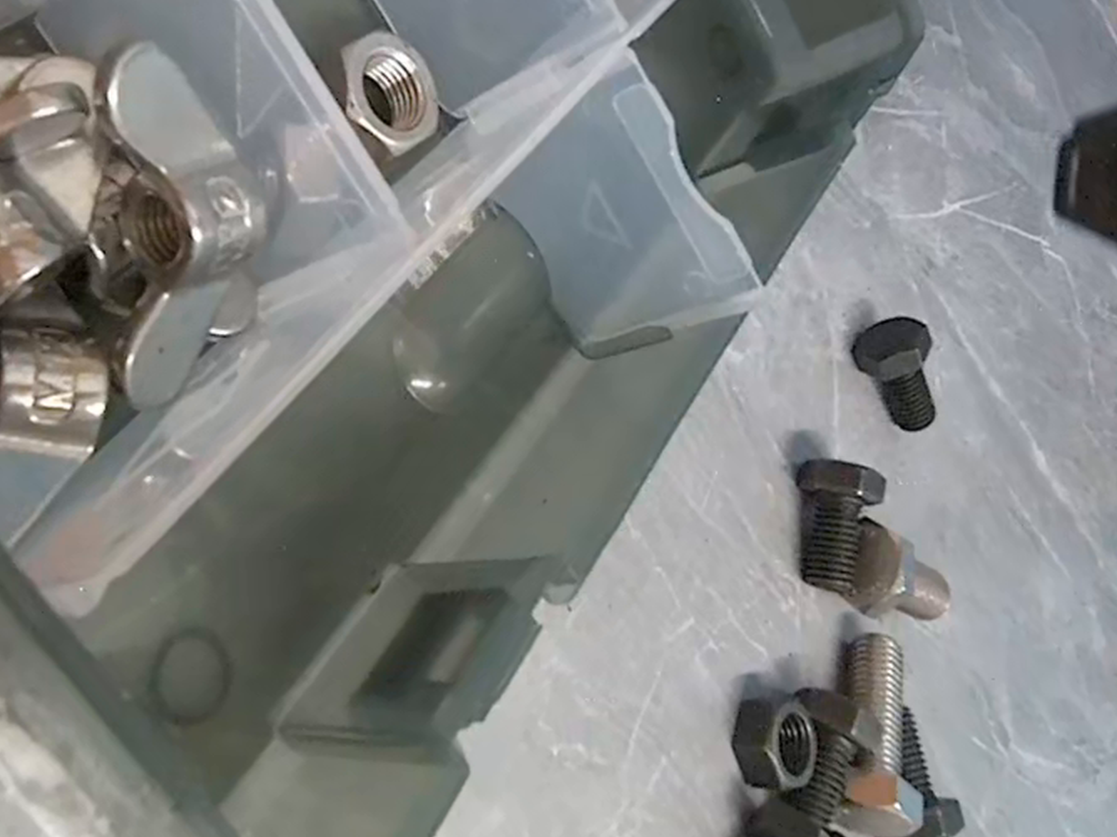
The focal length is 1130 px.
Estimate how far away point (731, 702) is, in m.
0.297
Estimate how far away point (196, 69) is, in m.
0.180
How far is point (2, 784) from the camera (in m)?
0.176
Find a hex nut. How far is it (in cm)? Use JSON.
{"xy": [775, 730], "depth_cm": 28.9}
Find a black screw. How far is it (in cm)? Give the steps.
Pixel: (841, 486)
Edges: (810, 583), (846, 463)
Size in pixels = √((846 - 810)² + (583 - 463)²) = 125 px
True size ≈ 3.4 cm
Distance from the camera = focal length × true size / size in pixels = 1130 × 3.4 / 125 = 30.7 cm
